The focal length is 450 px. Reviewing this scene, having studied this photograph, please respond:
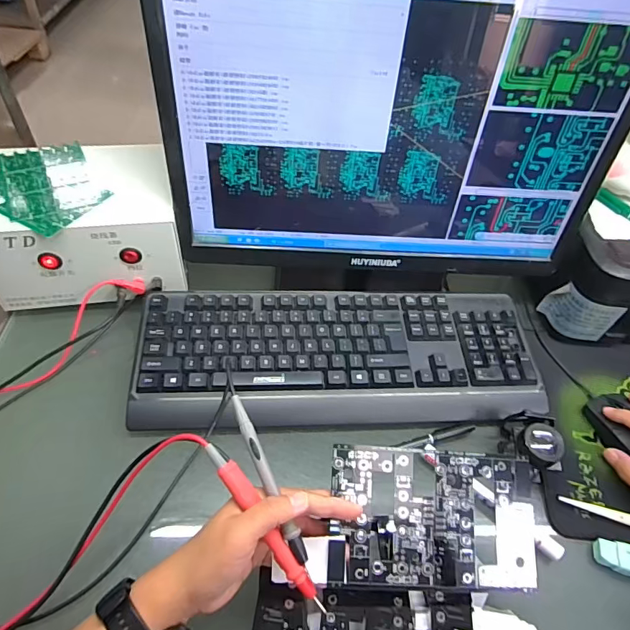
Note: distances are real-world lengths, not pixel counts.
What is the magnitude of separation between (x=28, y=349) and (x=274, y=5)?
0.44m

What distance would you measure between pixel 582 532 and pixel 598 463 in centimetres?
7.9

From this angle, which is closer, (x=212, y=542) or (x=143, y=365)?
(x=212, y=542)

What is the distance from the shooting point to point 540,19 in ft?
1.24

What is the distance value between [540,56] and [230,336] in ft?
1.25

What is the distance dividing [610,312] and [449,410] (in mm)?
220

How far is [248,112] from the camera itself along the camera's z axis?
1.360 feet

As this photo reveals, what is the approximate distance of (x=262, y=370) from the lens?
17.94 inches

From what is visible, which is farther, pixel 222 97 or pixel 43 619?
pixel 222 97

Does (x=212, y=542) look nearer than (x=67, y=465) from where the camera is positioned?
Yes

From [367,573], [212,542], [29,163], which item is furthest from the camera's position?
[29,163]

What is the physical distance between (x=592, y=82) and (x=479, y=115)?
0.10 meters

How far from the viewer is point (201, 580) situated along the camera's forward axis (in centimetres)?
28.2

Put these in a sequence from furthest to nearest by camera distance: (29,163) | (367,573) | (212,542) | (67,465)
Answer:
1. (29,163)
2. (67,465)
3. (367,573)
4. (212,542)

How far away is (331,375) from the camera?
1.518 ft

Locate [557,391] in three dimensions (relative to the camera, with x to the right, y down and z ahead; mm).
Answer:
(273, 87, 502)

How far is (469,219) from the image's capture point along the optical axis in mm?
490

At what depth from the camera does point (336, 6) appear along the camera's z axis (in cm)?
36.9

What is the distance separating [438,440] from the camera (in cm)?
45.8

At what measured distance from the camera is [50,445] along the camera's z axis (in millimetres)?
408

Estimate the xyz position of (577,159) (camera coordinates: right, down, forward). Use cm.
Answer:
(26.0, -15.3, 45.3)

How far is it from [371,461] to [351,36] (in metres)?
0.35

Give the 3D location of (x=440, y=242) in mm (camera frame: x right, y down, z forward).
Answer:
(141, -80, 507)
